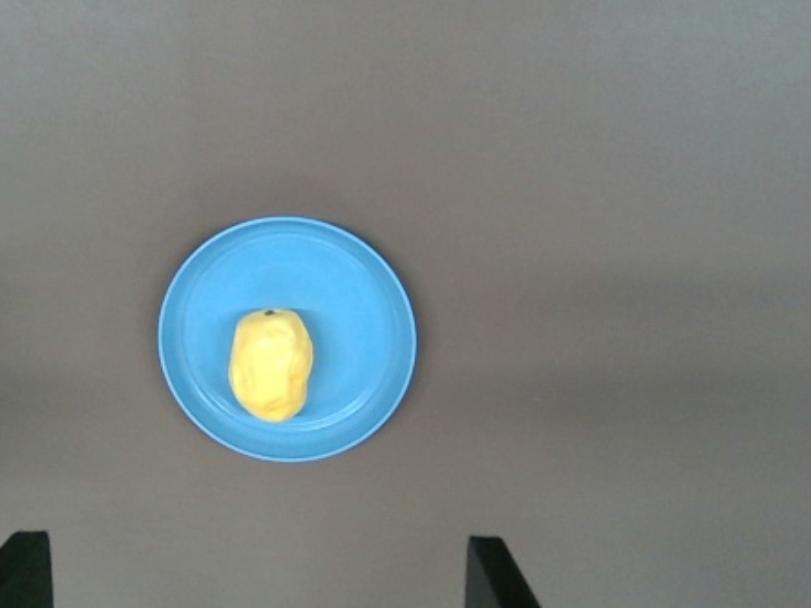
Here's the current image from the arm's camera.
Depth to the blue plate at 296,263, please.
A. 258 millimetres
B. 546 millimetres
B

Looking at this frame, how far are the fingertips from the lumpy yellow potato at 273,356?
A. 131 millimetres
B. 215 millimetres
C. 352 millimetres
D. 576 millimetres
C

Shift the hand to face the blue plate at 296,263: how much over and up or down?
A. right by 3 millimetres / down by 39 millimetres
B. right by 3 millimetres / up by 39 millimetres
B

